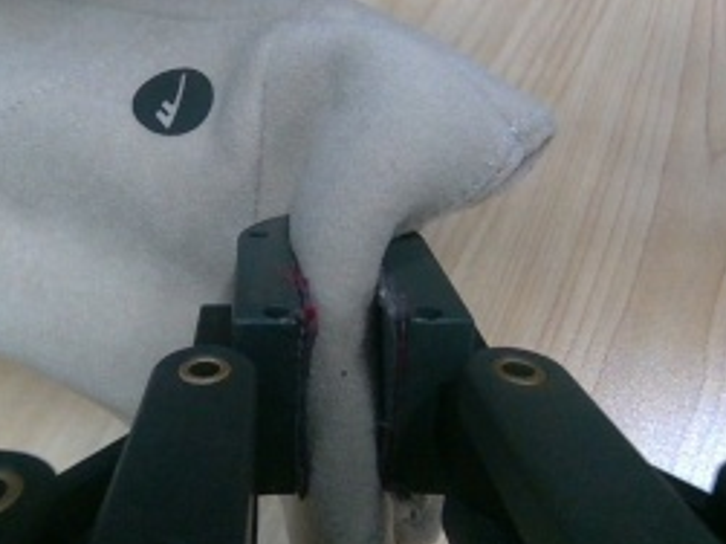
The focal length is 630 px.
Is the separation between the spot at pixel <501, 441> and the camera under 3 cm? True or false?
false
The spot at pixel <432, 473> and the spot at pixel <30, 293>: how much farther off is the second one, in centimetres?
3.4
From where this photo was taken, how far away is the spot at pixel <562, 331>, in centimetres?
18.0
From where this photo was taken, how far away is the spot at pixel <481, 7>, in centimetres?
22.9
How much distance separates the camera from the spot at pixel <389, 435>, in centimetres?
8.5
